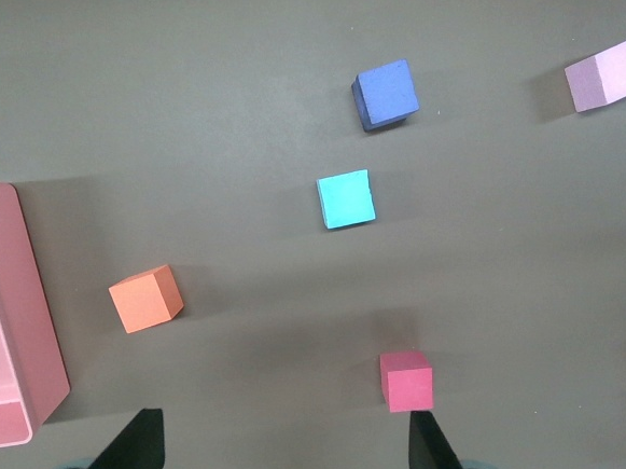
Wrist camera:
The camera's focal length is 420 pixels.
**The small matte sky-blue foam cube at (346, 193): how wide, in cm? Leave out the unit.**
6

